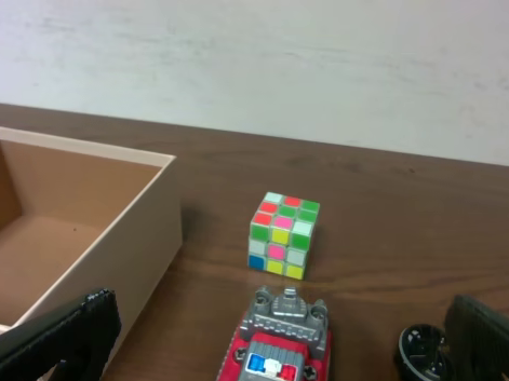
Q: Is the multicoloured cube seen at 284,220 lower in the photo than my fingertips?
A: No.
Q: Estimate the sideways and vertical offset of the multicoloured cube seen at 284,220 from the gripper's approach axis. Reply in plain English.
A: To center the multicoloured cube seen at 284,220 on the tool axis, the gripper moves 0.5 centimetres right and 8.4 centimetres down.
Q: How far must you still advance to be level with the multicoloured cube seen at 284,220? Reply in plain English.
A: The remaining forward travel before the fingers are even with the multicoloured cube seen at 284,220 is 20.8 centimetres.
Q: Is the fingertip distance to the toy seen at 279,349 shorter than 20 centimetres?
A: Yes.
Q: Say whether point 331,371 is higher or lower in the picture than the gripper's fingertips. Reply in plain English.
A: Point 331,371 is lower in the picture.
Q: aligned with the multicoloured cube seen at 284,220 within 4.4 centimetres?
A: No.
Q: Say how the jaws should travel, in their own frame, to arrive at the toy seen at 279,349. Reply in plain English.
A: Measured from the fingertips in the gripper frame, the toy seen at 279,349 lies 0.1 centimetres right, 7.8 centimetres down and 6.0 centimetres forward.
